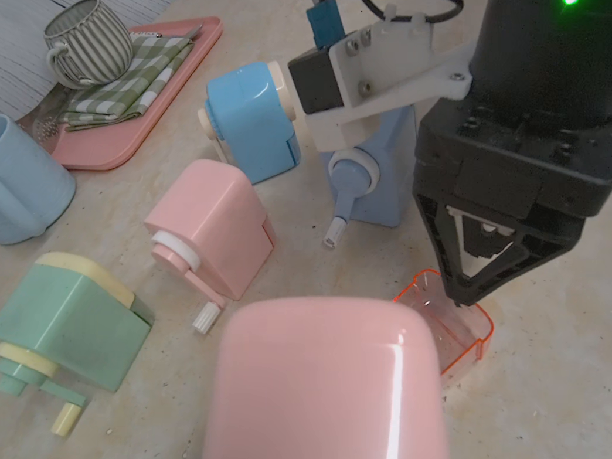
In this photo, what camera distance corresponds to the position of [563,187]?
12.4 cm

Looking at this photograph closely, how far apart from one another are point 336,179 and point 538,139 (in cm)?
14.3

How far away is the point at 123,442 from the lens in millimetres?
250

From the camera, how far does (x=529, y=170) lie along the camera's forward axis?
127mm

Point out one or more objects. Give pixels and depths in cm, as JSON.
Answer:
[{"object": "pale blue sharpener", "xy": [376, 181], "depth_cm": 26.1}]

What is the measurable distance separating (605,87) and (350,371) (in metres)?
0.124

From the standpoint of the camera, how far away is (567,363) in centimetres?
21.4

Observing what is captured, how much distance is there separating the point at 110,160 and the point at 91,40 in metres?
0.177

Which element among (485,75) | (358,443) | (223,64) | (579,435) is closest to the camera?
(358,443)

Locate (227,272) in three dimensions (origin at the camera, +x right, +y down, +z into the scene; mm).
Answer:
(-53, 29, 273)

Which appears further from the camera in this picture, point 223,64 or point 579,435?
point 223,64

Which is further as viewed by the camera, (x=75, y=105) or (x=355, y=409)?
(x=75, y=105)

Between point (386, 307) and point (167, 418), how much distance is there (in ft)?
0.728

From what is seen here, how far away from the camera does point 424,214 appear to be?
0.179 m

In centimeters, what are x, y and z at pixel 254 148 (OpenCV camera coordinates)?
(-4.3, -6.4, 34.9)

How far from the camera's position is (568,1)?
0.388 ft

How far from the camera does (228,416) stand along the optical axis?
78mm

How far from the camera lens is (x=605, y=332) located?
0.718 ft
